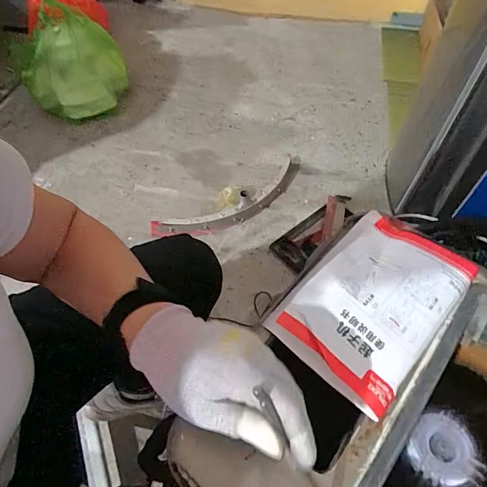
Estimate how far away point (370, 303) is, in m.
0.385
